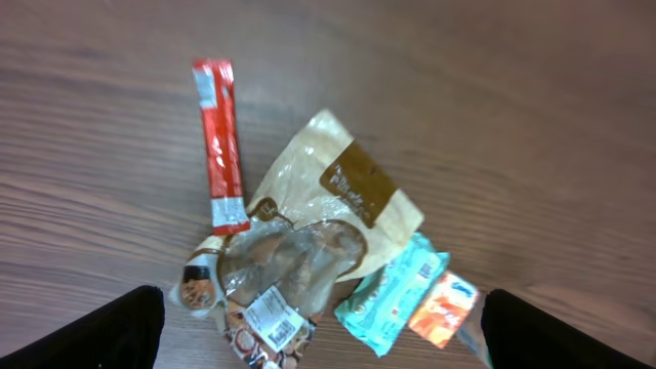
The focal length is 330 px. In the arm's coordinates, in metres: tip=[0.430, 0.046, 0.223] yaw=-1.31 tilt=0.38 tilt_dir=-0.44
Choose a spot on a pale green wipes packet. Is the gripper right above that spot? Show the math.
Pale green wipes packet: at (374, 313)
Going straight down, the gripper lands at: (265, 186)
Error right in the image ≈ 0.104 m
Error up in the image ≈ -0.128 m
Image right, in the arm's axes = (cos(yaw), sin(yaw)) = (cos(-1.31), sin(-1.31)) = (0.258, -0.966)
Image up, in the arm's axes = (-sin(yaw), cos(yaw)) = (0.966, 0.258)
Move = error right · image right + error up · image up = 0.104 · (0.258, -0.966) + (-0.128) · (0.966, 0.258) = (-0.097, -0.133) m
Target = tip + move = (0.430, 0.046) + (-0.097, -0.133) = (0.333, -0.087) m
Length of the move = √((-0.097)² + (-0.133)²) = 0.165 m
Lined up (within 0.02 m)? 0.165 ≥ 0.02, so no
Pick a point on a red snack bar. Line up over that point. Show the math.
Red snack bar: at (212, 70)
Going straight down, the gripper lands at: (265, 186)
Error right in the image ≈ -0.044 m
Error up in the image ≈ 0.106 m
Image right, in the arm's axes = (cos(yaw), sin(yaw)) = (cos(-1.31), sin(-1.31)) = (0.258, -0.966)
Image up, in the arm's axes = (-sin(yaw), cos(yaw)) = (0.966, 0.258)
Move = error right · image right + error up · image up = -0.044 · (0.258, -0.966) + 0.106 · (0.966, 0.258) = (0.091, 0.070) m
Target = tip + move = (0.430, 0.046) + (0.091, 0.070) = (0.521, 0.116) m
Length of the move = √(0.091² + 0.070²) = 0.115 m
Lined up already (within 0.02 m)? 0.115 ≥ 0.02, so no
